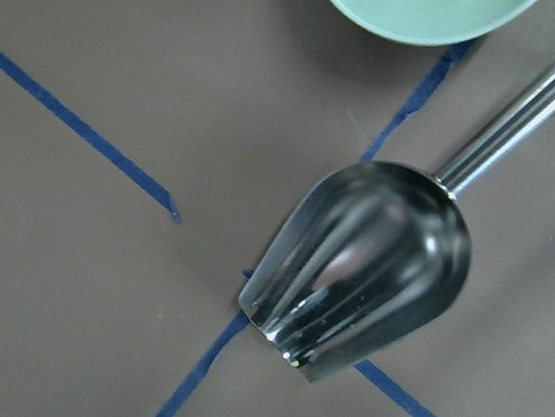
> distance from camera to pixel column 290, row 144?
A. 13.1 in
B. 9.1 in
A.
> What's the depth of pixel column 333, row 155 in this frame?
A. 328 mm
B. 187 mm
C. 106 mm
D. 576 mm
A.
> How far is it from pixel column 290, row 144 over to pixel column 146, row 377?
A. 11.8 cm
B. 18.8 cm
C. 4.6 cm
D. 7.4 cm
B.
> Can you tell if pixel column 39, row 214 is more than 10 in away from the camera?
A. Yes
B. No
A.
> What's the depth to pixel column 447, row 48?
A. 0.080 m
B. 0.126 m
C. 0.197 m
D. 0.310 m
D.
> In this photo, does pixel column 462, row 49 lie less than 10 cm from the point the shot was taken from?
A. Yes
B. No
B.
